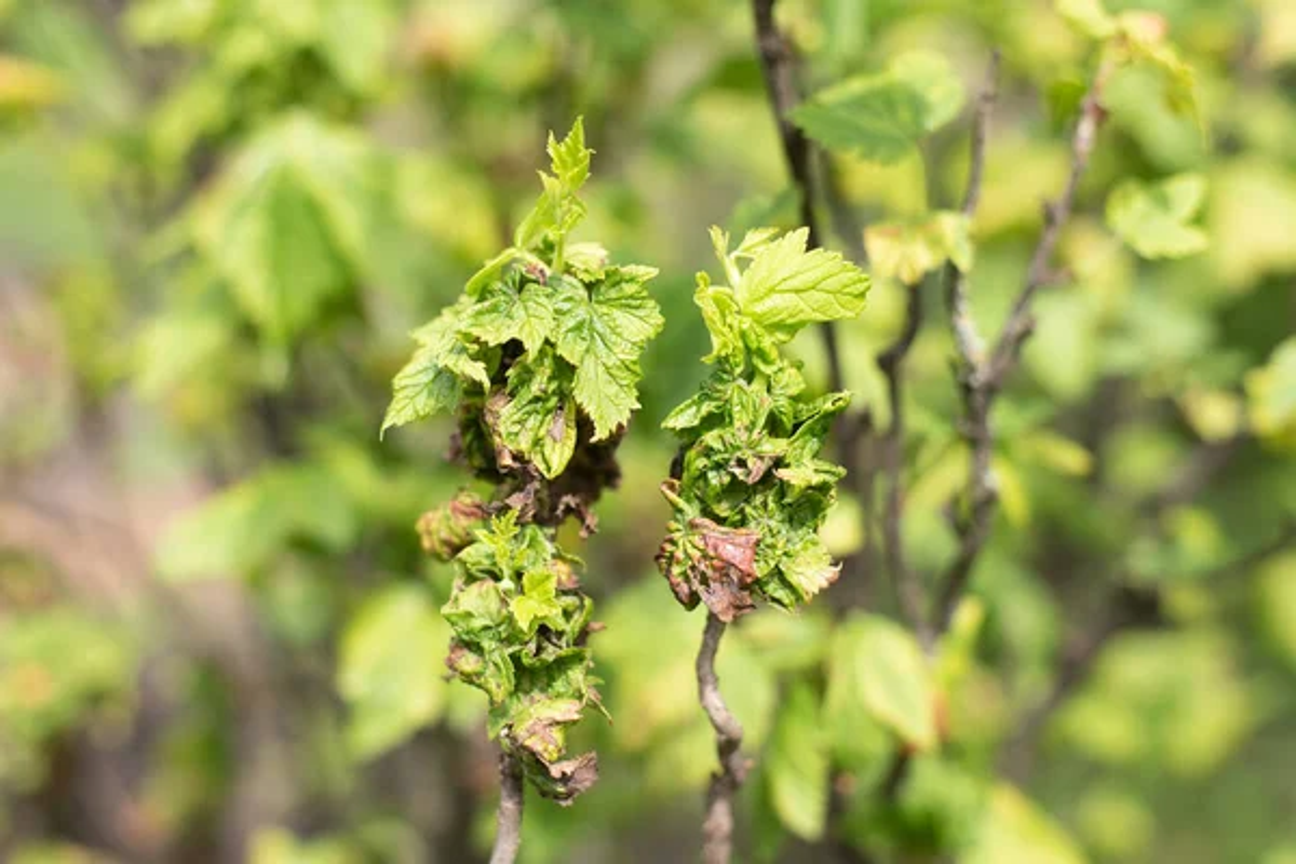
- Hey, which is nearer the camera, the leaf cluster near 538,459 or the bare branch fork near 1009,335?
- the leaf cluster
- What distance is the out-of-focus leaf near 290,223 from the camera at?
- around 624 mm
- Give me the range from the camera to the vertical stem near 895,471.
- around 540 mm
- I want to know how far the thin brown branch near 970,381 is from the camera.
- around 516 mm
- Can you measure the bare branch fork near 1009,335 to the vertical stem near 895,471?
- around 54 mm
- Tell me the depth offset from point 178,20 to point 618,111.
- around 124 mm
